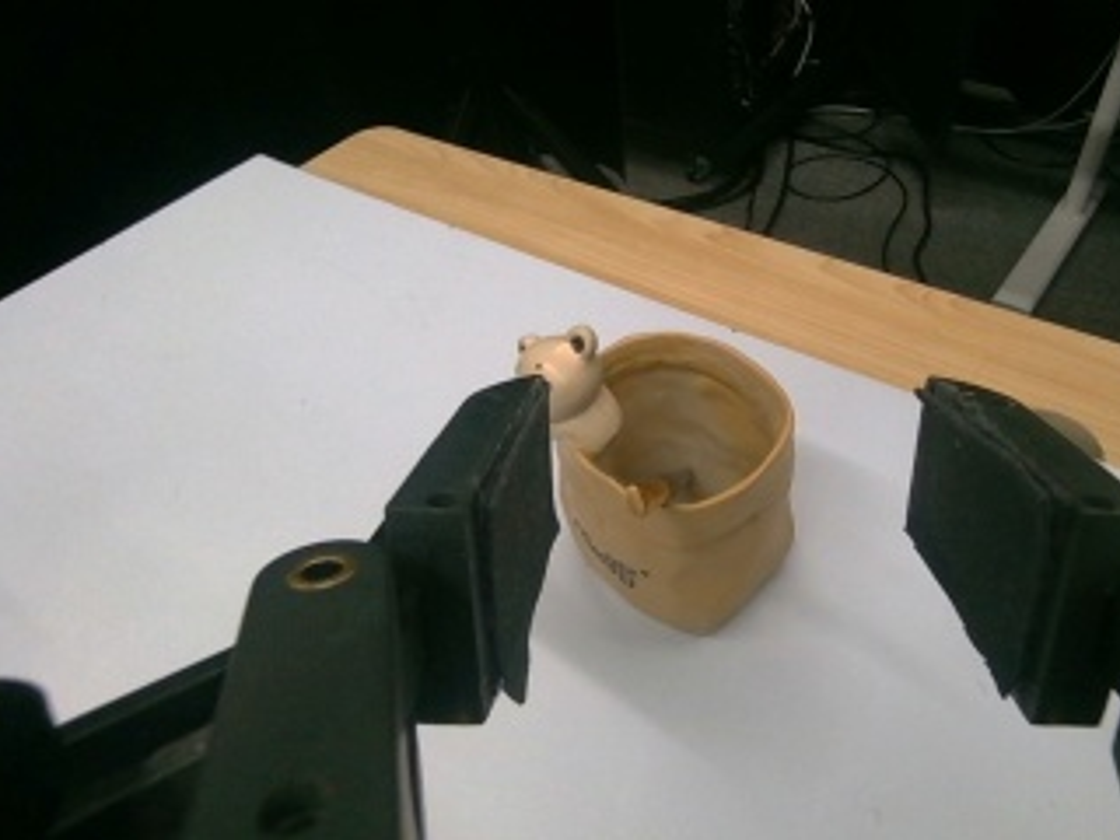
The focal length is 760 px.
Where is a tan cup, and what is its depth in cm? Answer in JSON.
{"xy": [677, 516], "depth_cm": 21.3}
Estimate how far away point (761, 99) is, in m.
1.723
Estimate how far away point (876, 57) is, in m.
1.684
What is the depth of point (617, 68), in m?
1.480
